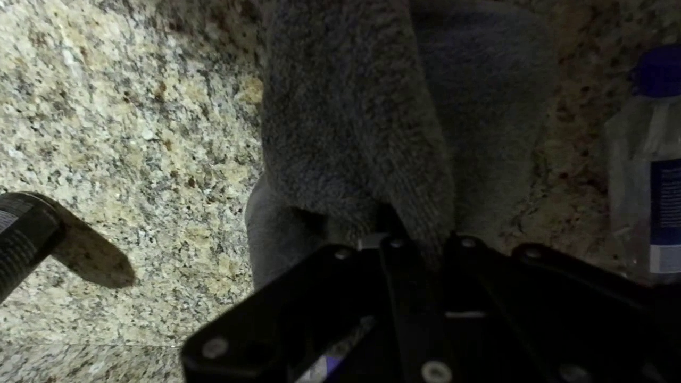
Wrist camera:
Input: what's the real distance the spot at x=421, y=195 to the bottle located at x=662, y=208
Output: ~22.8 cm
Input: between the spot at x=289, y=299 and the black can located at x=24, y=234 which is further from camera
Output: the black can located at x=24, y=234
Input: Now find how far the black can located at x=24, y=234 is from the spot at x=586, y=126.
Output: ~46.3 cm
